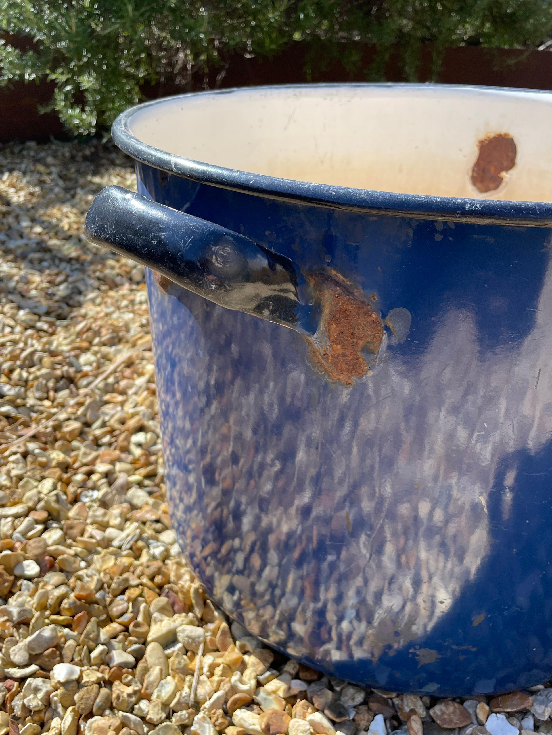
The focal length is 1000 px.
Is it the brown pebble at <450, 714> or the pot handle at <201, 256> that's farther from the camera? The brown pebble is deeper.
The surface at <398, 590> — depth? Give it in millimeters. About 460 mm from the camera.
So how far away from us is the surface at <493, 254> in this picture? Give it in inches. 14.9 in, roughly.
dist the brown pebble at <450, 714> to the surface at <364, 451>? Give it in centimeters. Close to 18.0 cm.
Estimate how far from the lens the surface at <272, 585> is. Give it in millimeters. 498 mm.
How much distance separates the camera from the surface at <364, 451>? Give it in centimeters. Depth: 42.9 cm.
